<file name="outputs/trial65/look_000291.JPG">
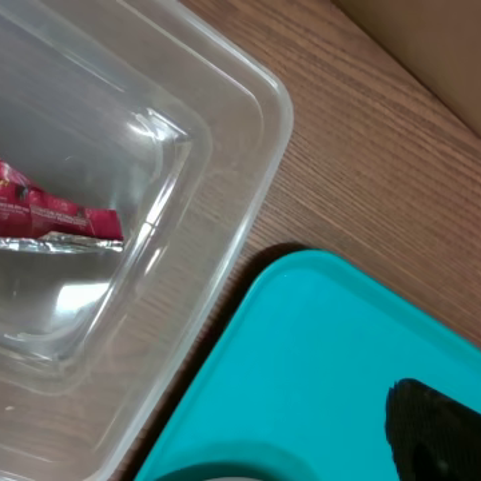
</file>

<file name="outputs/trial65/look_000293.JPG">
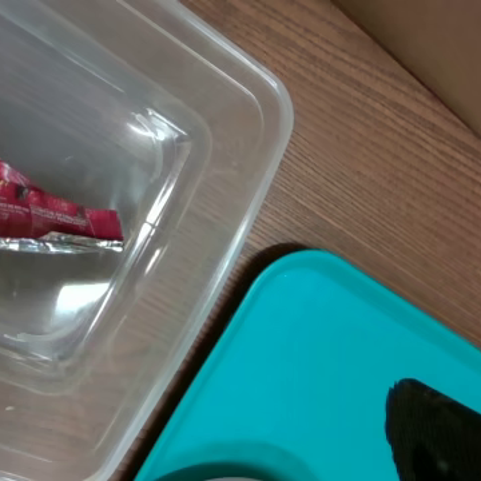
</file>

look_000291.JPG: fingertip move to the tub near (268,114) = 1.4 inches right; 1.6 inches up; 4.2 inches forward
